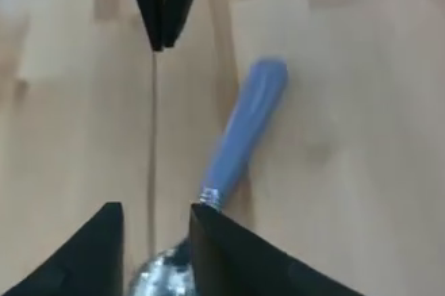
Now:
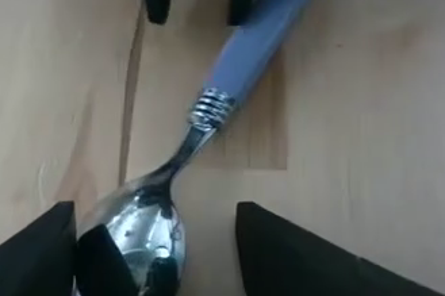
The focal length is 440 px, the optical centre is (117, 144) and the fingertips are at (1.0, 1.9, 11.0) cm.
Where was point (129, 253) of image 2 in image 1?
out of view
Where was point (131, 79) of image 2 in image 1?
[151, 186]
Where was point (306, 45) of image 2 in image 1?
[263, 156]
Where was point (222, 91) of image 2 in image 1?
[214, 189]
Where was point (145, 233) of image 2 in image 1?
[166, 280]
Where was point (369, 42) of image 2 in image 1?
[304, 154]
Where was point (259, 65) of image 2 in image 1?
[236, 170]
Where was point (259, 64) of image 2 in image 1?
[236, 170]
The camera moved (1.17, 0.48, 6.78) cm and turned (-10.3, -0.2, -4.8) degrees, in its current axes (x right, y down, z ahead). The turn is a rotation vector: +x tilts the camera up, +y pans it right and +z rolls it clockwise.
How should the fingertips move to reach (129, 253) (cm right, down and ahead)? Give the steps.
Same point in image 1: out of view, so can't triangulate
Depth ≈ 9.8 cm
Right of the camera = (x − centre x) × depth ÷ focal length = (129 − 117) × 9.8 ÷ 440 = 0.3 cm
Down from the camera = (y − centre y) × depth ÷ focal length = (253 − 144) × 9.8 ÷ 440 = 2.4 cm
From the fingertips = (right, down, depth) − fingertips = (0.3, 2.4, 9.8) − (1.0, 1.9, 11.0) = (-0.7, 0.5, -1.2) cm
Is that point where the fingertips would close? yes
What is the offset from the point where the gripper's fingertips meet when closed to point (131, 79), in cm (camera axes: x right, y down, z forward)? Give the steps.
Same point in image 1: (151, 186)
Lens distortion: small
Without the rotation = (151, 186) rotated by (10.3, 0.2, 4.8) degrees = (152, 110)
Disparity in y = 110 − 79 = 31 px
Pixels from centre = 110 − 144 = -34 px
Depth = (focal length × move down − pixels from centre × move ahead) ÷ disparity = (440 × 0.48 − (-34) × 6.78) ÷ 31 = (211.2 − (-230.52)) ÷ 31 = 441.72 ÷ 31 = 14.2 cm
Right of the camera = (x − centre x) × depth ÷ focal length = (131 − 117) × 14.2 ÷ 440 = 0.5 cm
Down from the camera = (y − centre y) × depth ÷ focal length = (79 − 144) × 14.2 ÷ 440 = -2.1 cm
From the fingertips = (right, down, depth) − fingertips = (0.5, -2.1, 14.2) − (1.0, 1.9, 11.0) = (-0.5, -4.0, 3.2) cm
Is that point where the fingertips would close? no
